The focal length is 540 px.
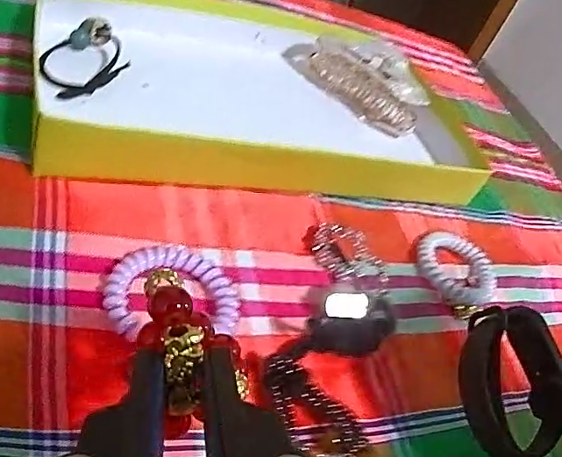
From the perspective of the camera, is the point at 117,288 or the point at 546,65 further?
the point at 546,65

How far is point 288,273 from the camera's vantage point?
251mm

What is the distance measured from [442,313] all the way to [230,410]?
0.685 feet

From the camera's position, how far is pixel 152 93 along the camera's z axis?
0.969 feet

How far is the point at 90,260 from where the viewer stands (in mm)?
207

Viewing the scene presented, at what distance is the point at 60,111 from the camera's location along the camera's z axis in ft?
0.832

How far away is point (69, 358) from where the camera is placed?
177mm

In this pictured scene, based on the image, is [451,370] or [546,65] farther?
[546,65]

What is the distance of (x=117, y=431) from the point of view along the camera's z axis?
0.084 meters

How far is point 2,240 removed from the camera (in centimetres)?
19.4

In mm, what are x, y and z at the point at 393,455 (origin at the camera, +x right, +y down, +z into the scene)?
(49, 93, 207)

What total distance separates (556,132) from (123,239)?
2057mm

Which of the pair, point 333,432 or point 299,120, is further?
point 299,120

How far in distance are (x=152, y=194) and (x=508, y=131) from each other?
1.290 ft

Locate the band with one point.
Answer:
(492, 390)

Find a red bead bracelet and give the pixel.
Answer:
(178, 311)

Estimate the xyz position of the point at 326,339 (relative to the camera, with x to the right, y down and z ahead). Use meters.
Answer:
(0.020, 0.047, 0.225)

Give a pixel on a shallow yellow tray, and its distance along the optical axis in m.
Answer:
[246,155], 0.253 m

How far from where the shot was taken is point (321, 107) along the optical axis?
1.193 feet

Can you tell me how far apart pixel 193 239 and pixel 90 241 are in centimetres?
4.7
